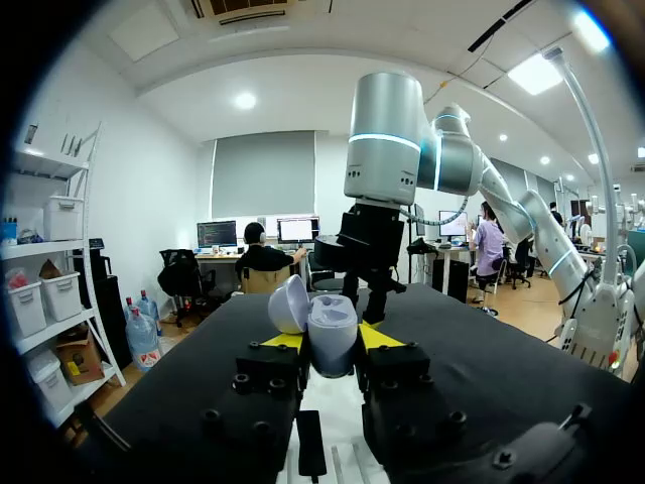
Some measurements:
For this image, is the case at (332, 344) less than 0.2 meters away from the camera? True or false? true
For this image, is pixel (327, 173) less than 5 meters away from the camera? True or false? true
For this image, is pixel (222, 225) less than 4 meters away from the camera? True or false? true
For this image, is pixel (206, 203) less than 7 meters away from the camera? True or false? true
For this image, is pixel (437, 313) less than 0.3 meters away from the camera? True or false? false
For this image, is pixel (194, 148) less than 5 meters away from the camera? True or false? true
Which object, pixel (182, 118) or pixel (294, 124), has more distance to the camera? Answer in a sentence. The farther one is pixel (294, 124).
